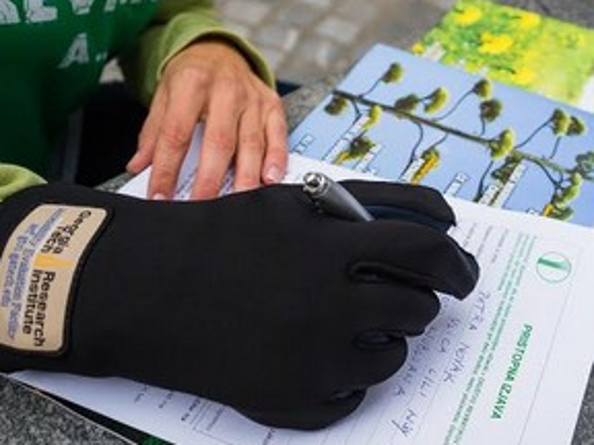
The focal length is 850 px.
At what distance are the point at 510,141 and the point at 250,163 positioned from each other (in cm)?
25

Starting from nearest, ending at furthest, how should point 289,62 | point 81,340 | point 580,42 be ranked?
1. point 81,340
2. point 580,42
3. point 289,62

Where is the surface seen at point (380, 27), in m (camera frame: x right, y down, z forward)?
(0.24, -0.55, 2.39)

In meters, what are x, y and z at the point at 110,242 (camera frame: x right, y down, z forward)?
(-0.12, 0.01, 0.59)

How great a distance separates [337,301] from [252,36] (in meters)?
1.89

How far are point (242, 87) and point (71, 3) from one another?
0.60 ft

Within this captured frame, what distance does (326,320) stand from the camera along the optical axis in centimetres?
55

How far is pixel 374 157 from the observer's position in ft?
2.59

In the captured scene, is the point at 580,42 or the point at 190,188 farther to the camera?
the point at 580,42

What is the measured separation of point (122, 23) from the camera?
0.97m

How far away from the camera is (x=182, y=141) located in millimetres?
815

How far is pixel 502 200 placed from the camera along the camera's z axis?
2.41 ft

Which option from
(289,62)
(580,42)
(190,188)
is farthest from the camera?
(289,62)

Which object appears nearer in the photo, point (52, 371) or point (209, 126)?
point (52, 371)

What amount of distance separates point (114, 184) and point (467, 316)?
343 mm

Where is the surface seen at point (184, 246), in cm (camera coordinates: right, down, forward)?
(-7, 2, 59)

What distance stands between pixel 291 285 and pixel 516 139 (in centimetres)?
34

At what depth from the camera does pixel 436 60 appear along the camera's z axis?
91cm

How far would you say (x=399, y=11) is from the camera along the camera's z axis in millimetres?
2449

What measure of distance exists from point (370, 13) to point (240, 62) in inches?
62.5

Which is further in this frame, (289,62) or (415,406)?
(289,62)

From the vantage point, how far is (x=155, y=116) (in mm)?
852

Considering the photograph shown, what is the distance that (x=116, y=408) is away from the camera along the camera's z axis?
0.59m
